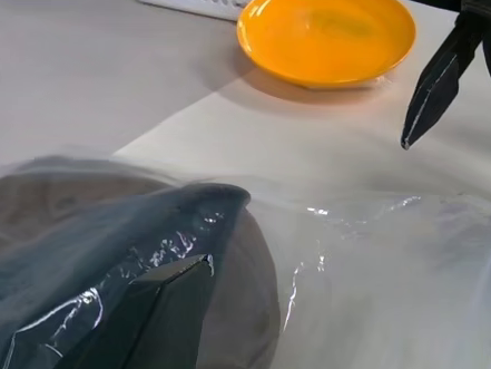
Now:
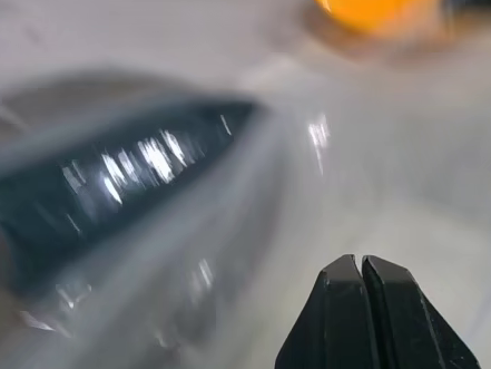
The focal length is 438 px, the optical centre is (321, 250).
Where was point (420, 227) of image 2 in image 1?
[312, 234]
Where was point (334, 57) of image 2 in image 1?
[256, 97]
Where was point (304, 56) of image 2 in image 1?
[231, 95]
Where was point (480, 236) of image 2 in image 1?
[355, 240]
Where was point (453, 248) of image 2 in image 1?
[335, 248]
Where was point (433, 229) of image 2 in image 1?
[322, 235]
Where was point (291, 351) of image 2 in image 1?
on the gripper
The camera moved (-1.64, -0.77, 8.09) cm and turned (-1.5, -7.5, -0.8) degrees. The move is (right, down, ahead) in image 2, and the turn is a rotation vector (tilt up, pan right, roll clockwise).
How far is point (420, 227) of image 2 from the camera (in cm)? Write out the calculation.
Match in image 1: (312, 234)
Lens distortion: small
With the camera's turn undone = (312, 234) rotated by (1.5, 7.5, 0.8) degrees = (370, 223)
Parallax in x = 370 - 420 = -50 px
Pixels from centre = 370 - 321 = 49 px
Depth = (focal length * move right - pixels from centre * move ahead) / parallax = (438 * (-1.64) - 49 * 8.09) / (-50) = (-718.32 - 396.41) / (-50) = -1114.73 / (-50) = 22.3 cm
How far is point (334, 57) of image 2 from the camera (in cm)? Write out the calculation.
Match in image 1: (256, 97)
Lens distortion: small
With the camera's turn undone = (256, 97) rotated by (1.5, 7.5, 0.8) degrees = (316, 85)
Parallax in y = 85 - 57 = 28 px
Pixels from centre = 85 - 250 = -165 px
Depth = (focal length * move down - pixels from centre * move ahead) / parallax = (438 * (-0.77) - (-165) * 8.09) / 28 = (-337.26 - (-1334.85)) / 28 = 997.59 / 28 = 35.6 cm
